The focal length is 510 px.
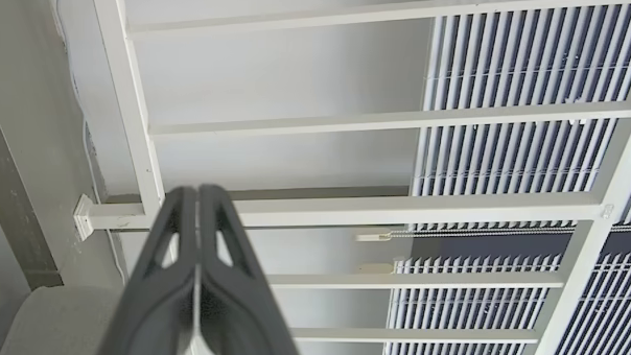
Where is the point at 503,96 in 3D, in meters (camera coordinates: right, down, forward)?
(0.294, -0.133, 0.924)

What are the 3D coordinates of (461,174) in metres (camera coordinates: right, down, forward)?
(0.257, -0.006, 1.029)

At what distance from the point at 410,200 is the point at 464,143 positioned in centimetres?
13.8

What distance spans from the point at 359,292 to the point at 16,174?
86.2cm

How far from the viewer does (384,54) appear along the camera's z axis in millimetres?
1076

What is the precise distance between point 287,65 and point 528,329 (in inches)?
31.42

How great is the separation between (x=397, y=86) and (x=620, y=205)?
0.436 m

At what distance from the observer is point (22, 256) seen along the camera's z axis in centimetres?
81.8

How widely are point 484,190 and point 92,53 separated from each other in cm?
80.3

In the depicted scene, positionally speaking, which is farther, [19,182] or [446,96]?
[446,96]

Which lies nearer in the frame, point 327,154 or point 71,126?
point 71,126

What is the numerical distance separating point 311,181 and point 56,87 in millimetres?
600

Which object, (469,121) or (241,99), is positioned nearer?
(469,121)

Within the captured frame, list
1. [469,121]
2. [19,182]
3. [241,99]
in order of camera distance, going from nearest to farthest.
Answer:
[19,182] → [469,121] → [241,99]

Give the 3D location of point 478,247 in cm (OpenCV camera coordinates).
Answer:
(32.3, 14.4, 115.9)

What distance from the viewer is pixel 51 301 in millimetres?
666

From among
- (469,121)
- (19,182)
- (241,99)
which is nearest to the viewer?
(19,182)

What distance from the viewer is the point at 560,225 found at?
3.737ft

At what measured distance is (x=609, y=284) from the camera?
1.253m

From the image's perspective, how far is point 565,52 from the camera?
2.924 feet

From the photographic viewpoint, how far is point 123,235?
1.233 m

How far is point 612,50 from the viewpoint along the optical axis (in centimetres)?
89.6

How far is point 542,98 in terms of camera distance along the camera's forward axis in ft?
3.058
